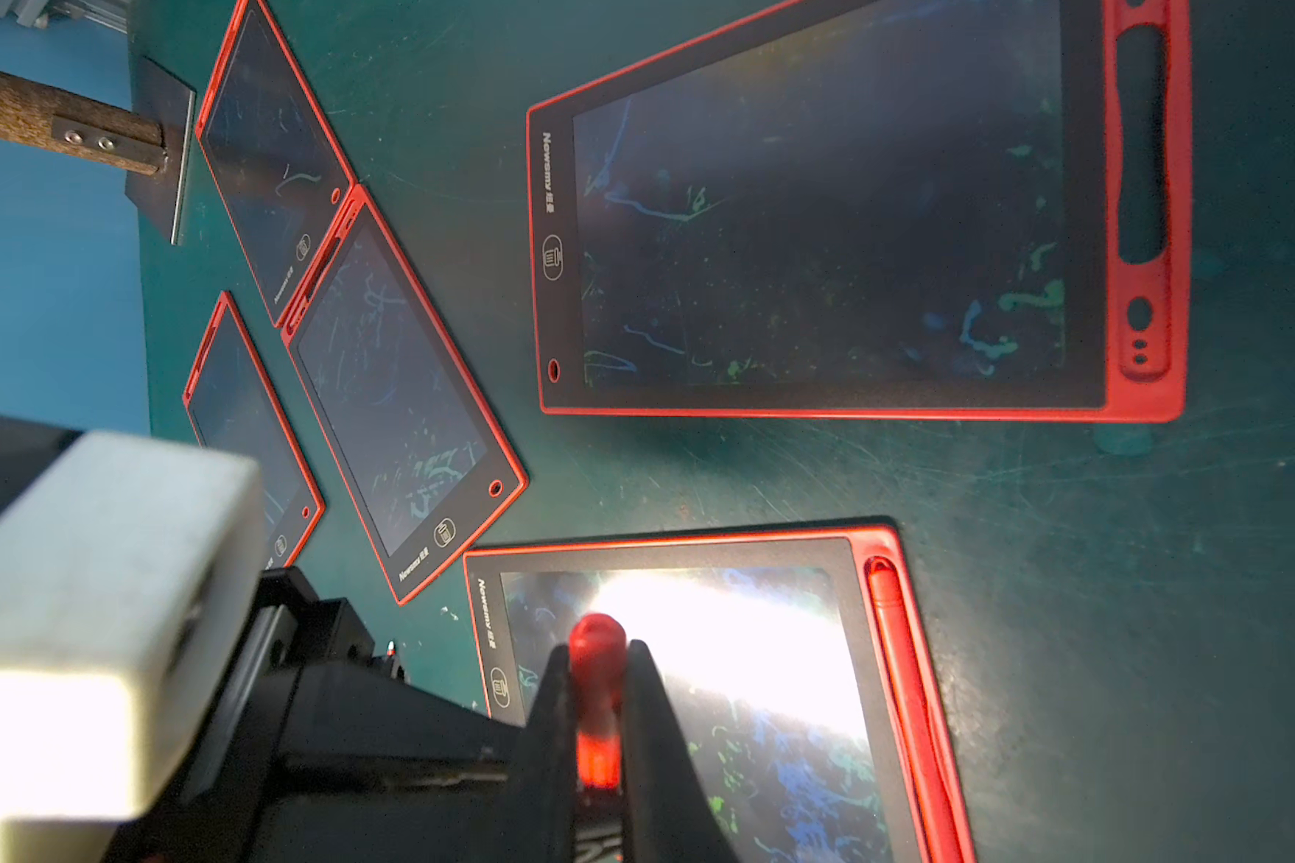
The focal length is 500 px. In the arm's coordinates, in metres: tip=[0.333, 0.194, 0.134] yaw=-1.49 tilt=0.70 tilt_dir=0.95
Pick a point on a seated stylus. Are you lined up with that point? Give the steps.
Seated stylus: at (904, 662)
Where the gripper would land, going straight down: (613, 688)
Error right in the picture ≈ 0.046 m
Error up in the picture ≈ -0.037 m (as if seen from straight overhead; perspective puts the point's pixel above the landing spot)
Picture right, in the arm's axes = (cos(yaw), sin(yaw)) = (cos(-1.49), sin(-1.49)) = (0.081, -0.997)
Picture up, in the arm's axes = (-sin(yaw), cos(yaw)) = (0.997, 0.081)
Move = error right * picture right + error up * picture up = 0.046 * (0.081, -0.997) + (-0.037) * (0.997, 0.081) = (-0.033, -0.049) m
Target = tip + move = (0.333, 0.194) + (-0.033, -0.049) = (0.300, 0.145) m
Length of the move = sqrt((-0.033)^2 + (-0.049)^2) = 0.059 m
Lined up (within 0.02 m)? 0.059 >= 0.02, so no
